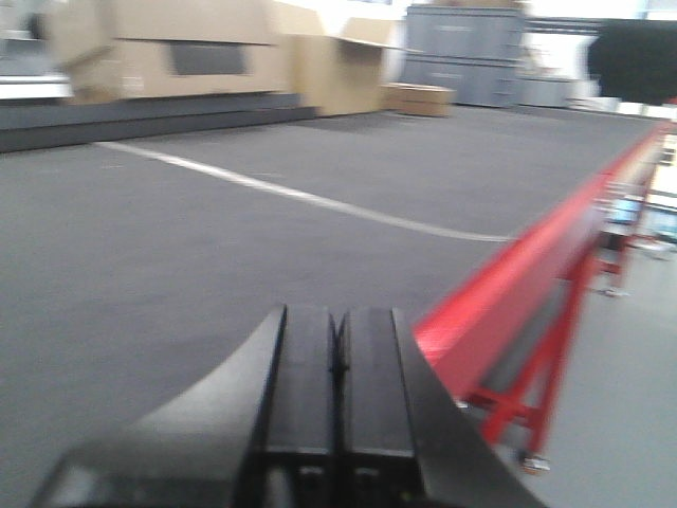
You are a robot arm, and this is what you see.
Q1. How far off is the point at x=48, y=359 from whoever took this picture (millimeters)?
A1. The point at x=48, y=359 sits about 355 millimeters away.

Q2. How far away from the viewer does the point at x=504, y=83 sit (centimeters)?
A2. The camera is 232.3 centimeters from the point at x=504, y=83.

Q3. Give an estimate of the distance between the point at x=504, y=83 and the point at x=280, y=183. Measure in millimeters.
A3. They're about 1803 millimeters apart.

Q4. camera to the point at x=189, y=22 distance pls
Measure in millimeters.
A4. Estimated at 1149 millimeters.

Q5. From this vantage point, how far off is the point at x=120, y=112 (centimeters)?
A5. It's roughly 111.8 centimeters from the lens.

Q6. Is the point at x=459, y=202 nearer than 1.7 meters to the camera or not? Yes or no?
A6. yes

